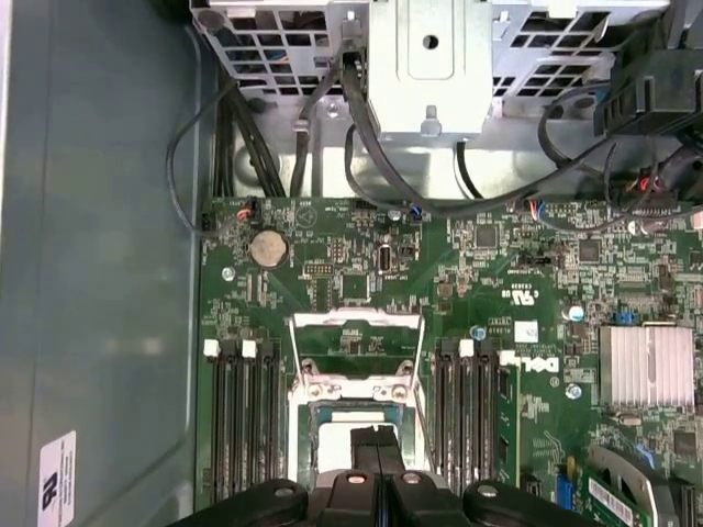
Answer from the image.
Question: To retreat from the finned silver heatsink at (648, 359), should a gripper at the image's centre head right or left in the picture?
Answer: left

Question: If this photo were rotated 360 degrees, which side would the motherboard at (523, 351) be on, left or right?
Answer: right

